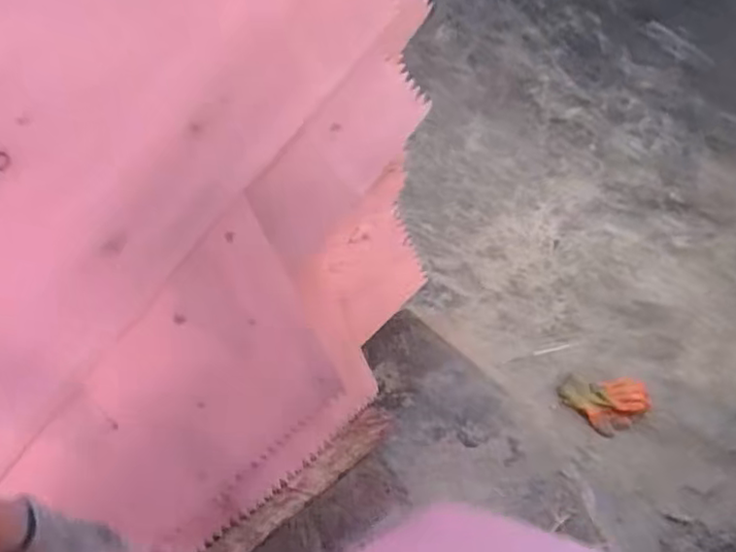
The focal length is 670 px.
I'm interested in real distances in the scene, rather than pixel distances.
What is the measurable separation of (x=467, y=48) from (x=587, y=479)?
1631 mm

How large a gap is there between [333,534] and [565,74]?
182.3 centimetres

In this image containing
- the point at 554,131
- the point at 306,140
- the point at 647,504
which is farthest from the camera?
the point at 554,131

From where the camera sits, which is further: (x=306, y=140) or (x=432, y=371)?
(x=432, y=371)

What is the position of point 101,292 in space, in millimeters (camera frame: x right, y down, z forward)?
(-569, 34, 1423)

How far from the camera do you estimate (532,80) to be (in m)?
2.528

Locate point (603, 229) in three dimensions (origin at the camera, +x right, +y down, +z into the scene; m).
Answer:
(0.736, -0.144, 2.086)

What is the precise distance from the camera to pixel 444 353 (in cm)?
173.4

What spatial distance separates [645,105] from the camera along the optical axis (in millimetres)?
2467

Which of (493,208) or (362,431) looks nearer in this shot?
(362,431)

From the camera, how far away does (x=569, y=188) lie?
2.215 meters

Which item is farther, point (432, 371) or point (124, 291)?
point (432, 371)

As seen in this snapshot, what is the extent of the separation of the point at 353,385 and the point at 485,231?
79.3 centimetres

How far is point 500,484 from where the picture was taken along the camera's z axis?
1560 mm

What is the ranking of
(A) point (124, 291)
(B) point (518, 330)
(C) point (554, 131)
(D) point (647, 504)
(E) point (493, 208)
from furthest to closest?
(C) point (554, 131)
(E) point (493, 208)
(B) point (518, 330)
(D) point (647, 504)
(A) point (124, 291)

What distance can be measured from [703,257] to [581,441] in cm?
80.2

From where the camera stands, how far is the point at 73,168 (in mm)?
1365

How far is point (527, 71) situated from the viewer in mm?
2563

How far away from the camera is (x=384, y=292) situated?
1.632 m

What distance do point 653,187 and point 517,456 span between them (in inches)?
44.90

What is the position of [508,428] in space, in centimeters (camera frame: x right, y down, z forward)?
(34.4, 37.2, 163.4)

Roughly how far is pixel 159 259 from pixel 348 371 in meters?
0.461

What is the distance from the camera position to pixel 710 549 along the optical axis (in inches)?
58.53
